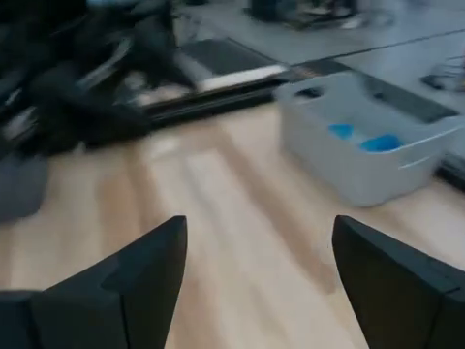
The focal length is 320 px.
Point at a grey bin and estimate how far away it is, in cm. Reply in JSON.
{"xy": [373, 175], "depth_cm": 32.2}
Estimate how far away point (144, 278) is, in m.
0.067
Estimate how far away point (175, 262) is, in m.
0.090
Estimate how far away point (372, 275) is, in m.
0.082
